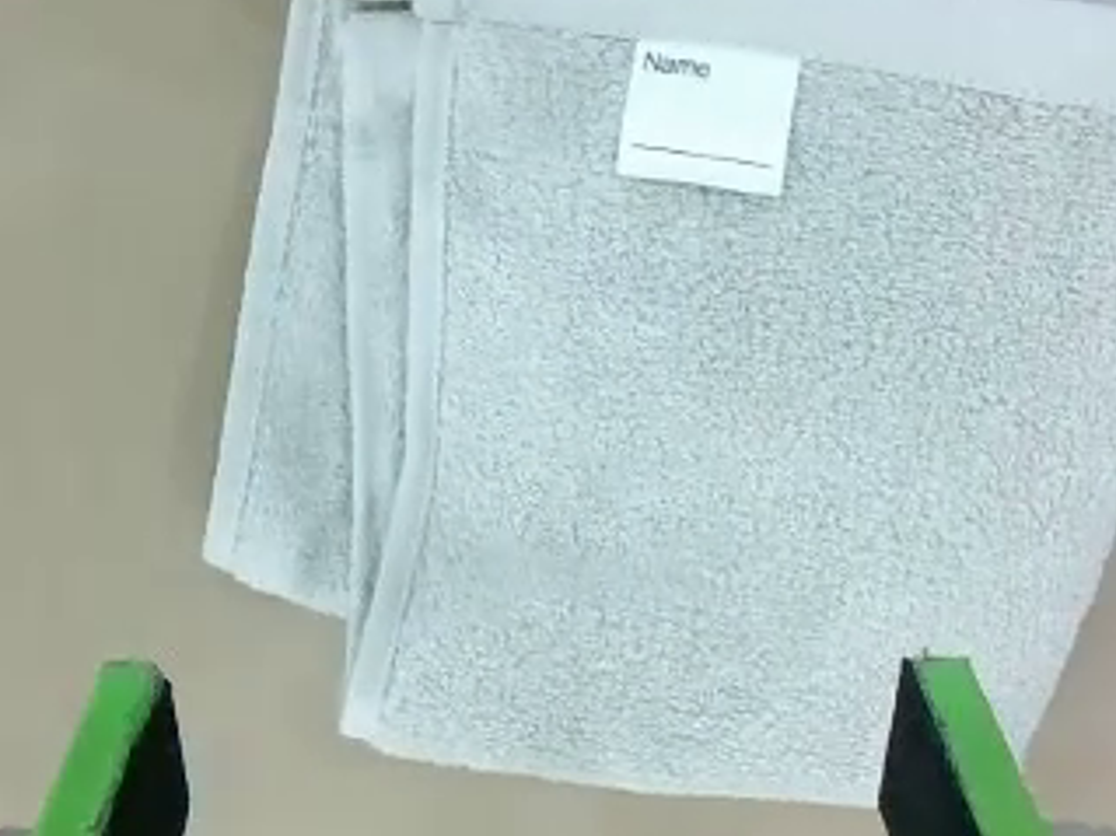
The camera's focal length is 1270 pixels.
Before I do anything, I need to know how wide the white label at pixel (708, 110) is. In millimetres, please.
Roughly 31 mm
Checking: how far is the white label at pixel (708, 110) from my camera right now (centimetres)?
Roughly 23.5 cm
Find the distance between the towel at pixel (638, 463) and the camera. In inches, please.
Roughly 10.2 in
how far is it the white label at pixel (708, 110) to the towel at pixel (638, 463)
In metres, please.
Roughly 0.074 m
